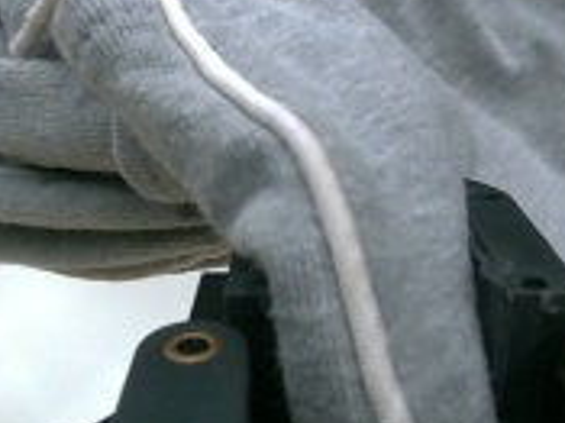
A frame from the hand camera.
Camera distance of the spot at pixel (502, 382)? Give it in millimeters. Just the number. 80
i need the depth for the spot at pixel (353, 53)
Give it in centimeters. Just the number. 10.4
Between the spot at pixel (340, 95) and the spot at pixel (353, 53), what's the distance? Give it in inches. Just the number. 0.5
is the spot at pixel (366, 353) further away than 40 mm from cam yes
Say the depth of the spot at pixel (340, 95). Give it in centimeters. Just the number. 9.4
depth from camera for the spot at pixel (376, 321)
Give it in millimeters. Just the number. 79
